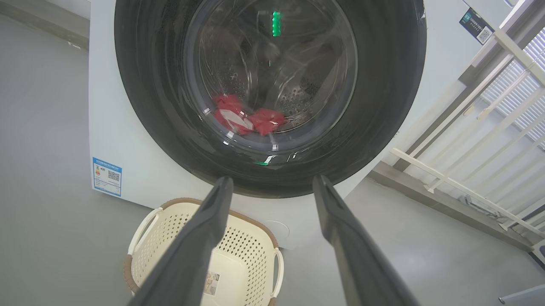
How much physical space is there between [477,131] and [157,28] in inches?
76.00

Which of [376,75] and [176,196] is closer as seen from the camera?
[376,75]

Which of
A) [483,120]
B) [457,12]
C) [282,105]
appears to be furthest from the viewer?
[483,120]

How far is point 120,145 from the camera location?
0.44 metres

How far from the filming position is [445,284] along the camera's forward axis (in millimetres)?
887

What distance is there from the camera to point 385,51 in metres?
0.31

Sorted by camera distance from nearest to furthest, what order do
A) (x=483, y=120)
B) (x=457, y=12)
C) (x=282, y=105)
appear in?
(x=457, y=12)
(x=282, y=105)
(x=483, y=120)

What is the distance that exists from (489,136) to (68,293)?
7.086ft

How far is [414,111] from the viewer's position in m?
0.39

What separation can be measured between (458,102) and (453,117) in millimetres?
102

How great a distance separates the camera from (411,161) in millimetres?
1582

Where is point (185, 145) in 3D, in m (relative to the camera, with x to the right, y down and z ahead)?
(-0.169, -0.006, 0.403)

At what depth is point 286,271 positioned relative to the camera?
0.60 meters

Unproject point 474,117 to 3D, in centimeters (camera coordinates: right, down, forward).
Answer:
(137.0, -21.3, 135.3)

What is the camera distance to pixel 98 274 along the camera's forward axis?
0.40 meters

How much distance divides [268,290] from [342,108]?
0.40 m

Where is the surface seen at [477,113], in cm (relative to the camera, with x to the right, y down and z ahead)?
(137.5, -23.7, 133.5)

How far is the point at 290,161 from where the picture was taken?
43.9 cm

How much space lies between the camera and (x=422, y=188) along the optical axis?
157.3 centimetres

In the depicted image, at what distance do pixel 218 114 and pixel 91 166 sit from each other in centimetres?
33.4

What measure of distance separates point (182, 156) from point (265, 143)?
0.17 meters

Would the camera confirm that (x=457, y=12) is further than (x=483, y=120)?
No
